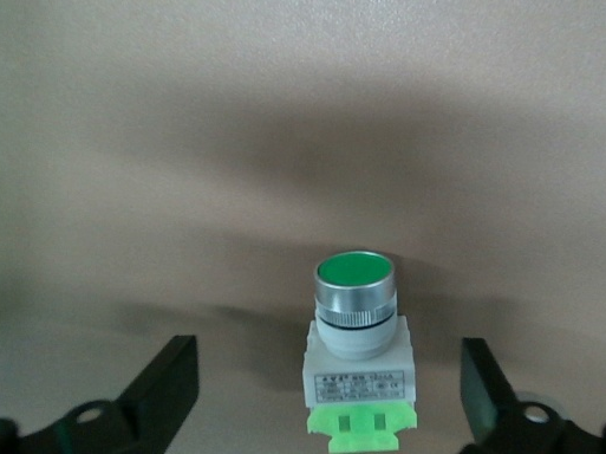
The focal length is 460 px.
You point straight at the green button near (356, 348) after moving 0.009 m to the right and 0.005 m up.
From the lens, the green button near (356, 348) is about 0.153 m away.
